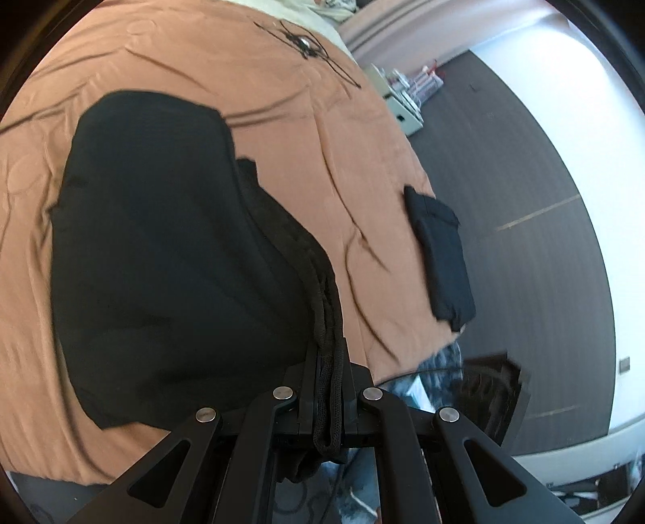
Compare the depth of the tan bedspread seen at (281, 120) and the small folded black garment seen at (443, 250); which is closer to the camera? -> The tan bedspread
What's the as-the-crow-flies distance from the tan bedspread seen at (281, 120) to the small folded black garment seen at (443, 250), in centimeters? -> Around 37.5 cm
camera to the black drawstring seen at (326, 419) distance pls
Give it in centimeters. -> Around 7.7 cm
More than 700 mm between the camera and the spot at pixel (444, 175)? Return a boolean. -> True
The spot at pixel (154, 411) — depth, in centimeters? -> Around 10.7 cm
